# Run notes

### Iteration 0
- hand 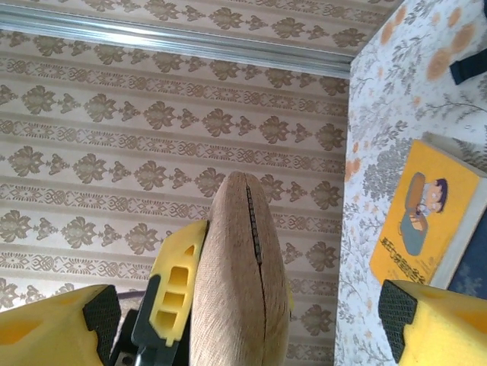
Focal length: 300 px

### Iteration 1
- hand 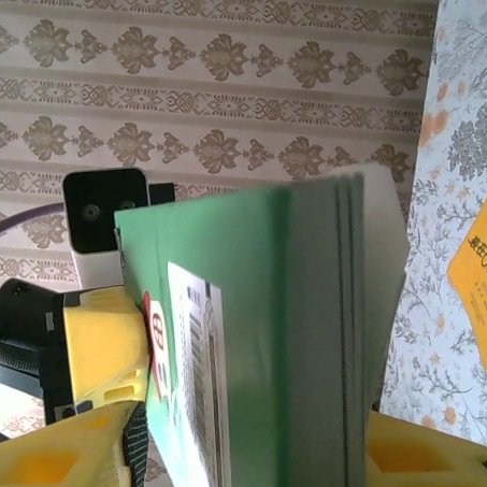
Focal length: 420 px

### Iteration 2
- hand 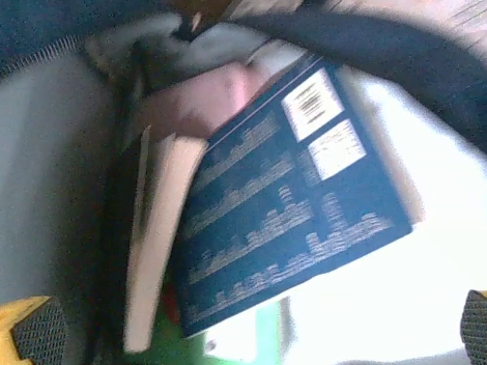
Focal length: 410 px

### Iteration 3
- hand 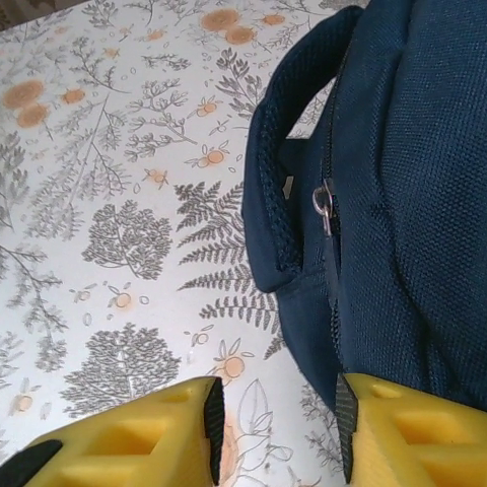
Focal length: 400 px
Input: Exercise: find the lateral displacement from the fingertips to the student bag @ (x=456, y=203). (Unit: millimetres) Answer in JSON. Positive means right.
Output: {"right_mm": 36}
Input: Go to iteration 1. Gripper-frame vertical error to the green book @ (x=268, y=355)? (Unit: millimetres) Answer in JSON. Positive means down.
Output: {"down_mm": -40}
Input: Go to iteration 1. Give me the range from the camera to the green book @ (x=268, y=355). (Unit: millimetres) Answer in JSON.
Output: {"value_mm": 50}
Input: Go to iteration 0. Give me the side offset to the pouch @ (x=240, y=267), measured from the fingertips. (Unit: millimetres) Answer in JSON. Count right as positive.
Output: {"right_mm": -3}
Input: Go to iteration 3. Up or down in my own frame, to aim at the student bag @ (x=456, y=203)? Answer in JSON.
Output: {"value": "up"}
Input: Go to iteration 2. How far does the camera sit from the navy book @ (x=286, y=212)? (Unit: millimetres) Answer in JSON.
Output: {"value_mm": 248}
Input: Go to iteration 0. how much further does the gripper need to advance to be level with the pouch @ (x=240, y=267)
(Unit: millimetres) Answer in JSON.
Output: {"value_mm": 25}
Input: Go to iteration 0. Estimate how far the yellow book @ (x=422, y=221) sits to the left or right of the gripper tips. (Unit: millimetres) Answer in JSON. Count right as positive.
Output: {"right_mm": 211}
